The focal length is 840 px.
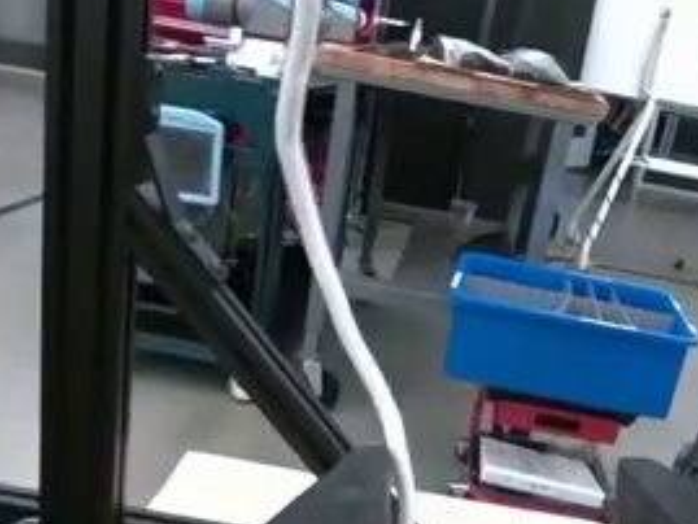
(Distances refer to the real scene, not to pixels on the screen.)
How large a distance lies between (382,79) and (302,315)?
75.6 centimetres

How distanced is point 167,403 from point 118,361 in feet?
6.329

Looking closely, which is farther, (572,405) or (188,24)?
(188,24)

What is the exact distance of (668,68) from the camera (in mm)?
4045

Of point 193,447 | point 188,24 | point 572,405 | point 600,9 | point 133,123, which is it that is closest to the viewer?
point 133,123

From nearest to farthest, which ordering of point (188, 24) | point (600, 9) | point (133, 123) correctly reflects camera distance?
point (133, 123) < point (188, 24) < point (600, 9)

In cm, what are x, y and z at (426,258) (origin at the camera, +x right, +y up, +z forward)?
(26.5, 0.8, 280.3)

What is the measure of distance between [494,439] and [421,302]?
0.549 meters

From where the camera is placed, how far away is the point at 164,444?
2077mm

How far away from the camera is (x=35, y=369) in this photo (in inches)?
92.43

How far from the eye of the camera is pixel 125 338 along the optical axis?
42.5 cm

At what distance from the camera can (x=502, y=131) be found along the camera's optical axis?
3.027 metres

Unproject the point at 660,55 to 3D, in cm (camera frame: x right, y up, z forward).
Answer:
(150.9, 99.2, 403.2)

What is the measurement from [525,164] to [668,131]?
1943 millimetres

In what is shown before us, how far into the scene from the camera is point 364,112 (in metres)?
2.364

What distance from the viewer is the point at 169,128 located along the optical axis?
2.126 meters

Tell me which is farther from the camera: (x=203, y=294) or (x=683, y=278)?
(x=683, y=278)

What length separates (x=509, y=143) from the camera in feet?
9.920

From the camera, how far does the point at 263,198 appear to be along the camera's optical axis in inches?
87.95

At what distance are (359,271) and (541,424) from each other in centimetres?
84.3

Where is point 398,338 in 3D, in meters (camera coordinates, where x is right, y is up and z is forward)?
(0.177, -0.270, 2.911)

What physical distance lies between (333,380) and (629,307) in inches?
34.53

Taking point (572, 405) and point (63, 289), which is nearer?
point (63, 289)
